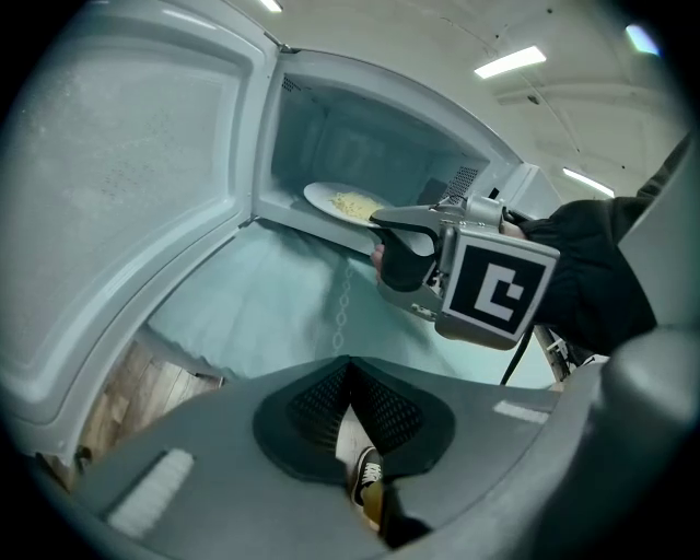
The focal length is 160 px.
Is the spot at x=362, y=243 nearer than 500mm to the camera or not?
Yes
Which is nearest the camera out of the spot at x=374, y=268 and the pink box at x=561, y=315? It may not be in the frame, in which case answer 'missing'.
missing
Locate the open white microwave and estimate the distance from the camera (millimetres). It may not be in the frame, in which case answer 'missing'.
x=360, y=131, 326mm
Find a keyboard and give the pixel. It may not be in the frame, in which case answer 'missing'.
missing
